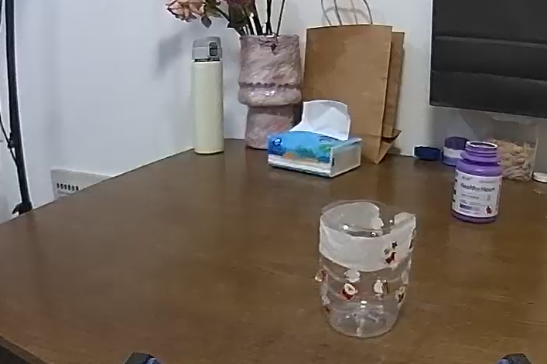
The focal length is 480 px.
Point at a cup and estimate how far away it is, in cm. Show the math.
Location: (364, 236)
Opposite edges: (319, 266), (409, 271)
Span in the image = √((409 - 319)² + (271 - 266)²) = 90 px
Physical span ≈ 6.6 cm
Distance = focal length × physical span / span in the image = 480 × 6.6 / 90 = 35.2 cm
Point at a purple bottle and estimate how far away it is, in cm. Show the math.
Location: (480, 174)
Opposite edges: (473, 222), (482, 141)
Span in the image = √((482 - 473)² + (222 - 141)²) = 81 px
Physical span ≈ 10.3 cm
Distance = focal length × physical span / span in the image = 480 × 10.3 / 81 = 61.0 cm
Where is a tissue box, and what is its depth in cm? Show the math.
Location: (295, 150)
Opposite edges: (267, 146), (361, 160)
Span in the image = √((361 - 267)² + (160 - 146)²) = 95 px
Physical span ≈ 16.3 cm
Distance = focal length × physical span / span in the image = 480 × 16.3 / 95 = 82.4 cm
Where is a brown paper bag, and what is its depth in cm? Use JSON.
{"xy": [355, 62], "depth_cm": 86.0}
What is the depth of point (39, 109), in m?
1.338
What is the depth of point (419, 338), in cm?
35.4
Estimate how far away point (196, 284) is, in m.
0.427
